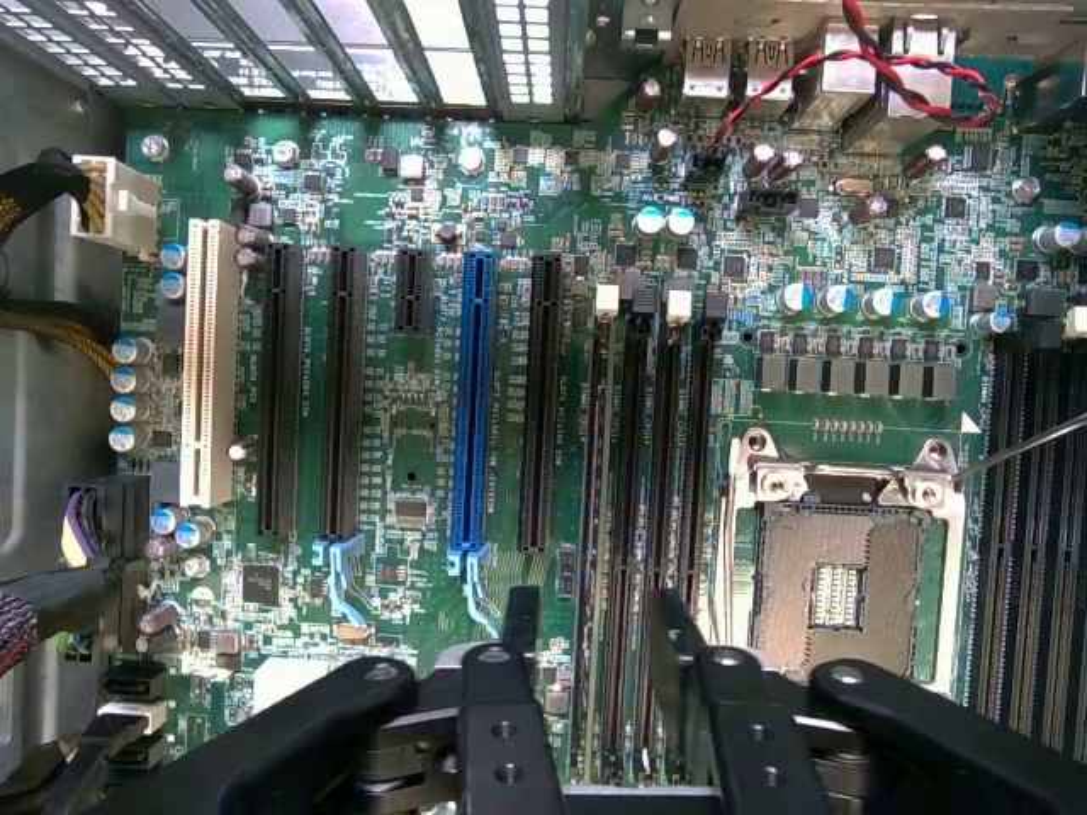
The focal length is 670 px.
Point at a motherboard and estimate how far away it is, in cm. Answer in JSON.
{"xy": [598, 364], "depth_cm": 20.7}
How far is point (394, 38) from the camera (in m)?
0.163
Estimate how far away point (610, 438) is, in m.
0.208
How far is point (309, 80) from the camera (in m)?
0.190
